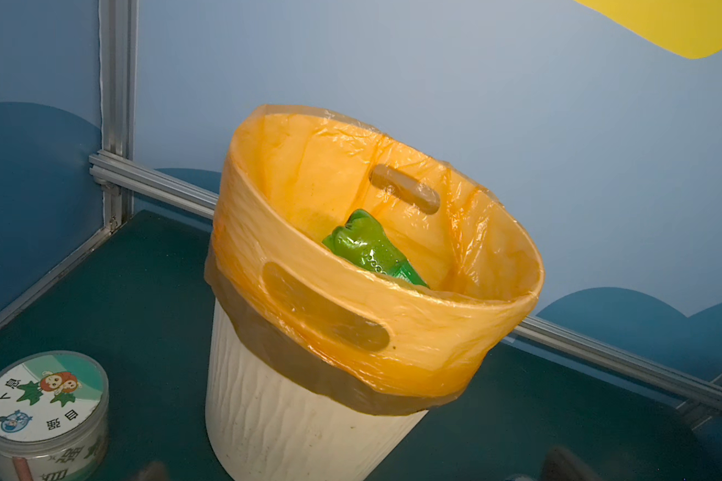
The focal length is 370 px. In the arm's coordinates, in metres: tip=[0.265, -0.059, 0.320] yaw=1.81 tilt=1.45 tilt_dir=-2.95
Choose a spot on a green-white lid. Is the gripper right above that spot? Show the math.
Green-white lid: at (42, 423)
Spot straight below the gripper: below the picture
Offset right in the picture ≈ -0.153 m
Offset up in the picture ≈ 0.108 m
Picture right, in the arm's axes = (cos(yaw), sin(yaw)) = (cos(1.81), sin(1.81)) = (-0.237, 0.972)
Picture up, in the arm's axes = (-sin(yaw), cos(yaw)) = (-0.972, -0.237)
Move = offset right × picture right + offset up × picture up = -0.153 × (-0.237, 0.972) + 0.108 × (-0.972, -0.237) = (-0.069, -0.174) m
Target = tip + move = (0.265, -0.059) + (-0.069, -0.174) = (0.196, -0.233) m
Length of the move = √((-0.069)² + (-0.174)²) = 0.187 m
Lined up (within 0.02 m)? 0.187 ≥ 0.02, so no
